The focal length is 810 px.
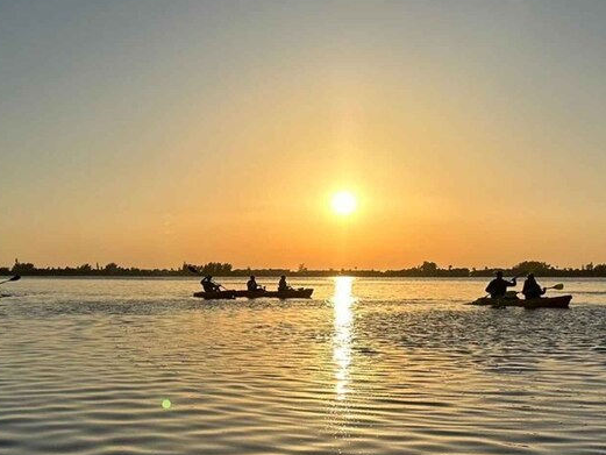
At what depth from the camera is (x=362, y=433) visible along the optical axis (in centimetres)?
1255

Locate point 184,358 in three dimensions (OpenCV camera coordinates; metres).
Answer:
(-3.51, 3.89, 23.84)

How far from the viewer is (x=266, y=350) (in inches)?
1051

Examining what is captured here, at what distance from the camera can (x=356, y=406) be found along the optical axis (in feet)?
50.3

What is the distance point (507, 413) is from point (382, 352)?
12482mm

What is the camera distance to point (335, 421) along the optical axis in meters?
13.6

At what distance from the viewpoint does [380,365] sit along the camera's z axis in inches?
891

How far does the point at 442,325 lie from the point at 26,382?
26554mm

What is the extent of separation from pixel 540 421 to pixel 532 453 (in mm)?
2756

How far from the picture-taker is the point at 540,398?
54.1 feet

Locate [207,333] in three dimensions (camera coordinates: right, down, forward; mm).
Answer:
(-4062, 4505, 34308)

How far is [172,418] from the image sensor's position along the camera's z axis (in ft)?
45.1

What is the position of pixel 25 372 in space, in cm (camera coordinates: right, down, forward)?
(-695, 364, 1992)

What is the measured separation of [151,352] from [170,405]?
432 inches

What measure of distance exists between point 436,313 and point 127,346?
29664 millimetres

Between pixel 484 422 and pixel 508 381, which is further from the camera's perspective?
pixel 508 381

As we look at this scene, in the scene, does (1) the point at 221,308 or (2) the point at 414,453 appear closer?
(2) the point at 414,453

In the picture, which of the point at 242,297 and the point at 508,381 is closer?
the point at 508,381

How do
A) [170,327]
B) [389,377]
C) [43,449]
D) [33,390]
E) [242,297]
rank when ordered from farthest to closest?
[242,297], [170,327], [389,377], [33,390], [43,449]

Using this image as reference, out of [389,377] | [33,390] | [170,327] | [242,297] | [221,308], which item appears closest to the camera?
[33,390]

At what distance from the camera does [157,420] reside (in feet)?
44.2

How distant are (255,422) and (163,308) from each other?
43.7 m

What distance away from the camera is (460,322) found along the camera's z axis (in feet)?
141
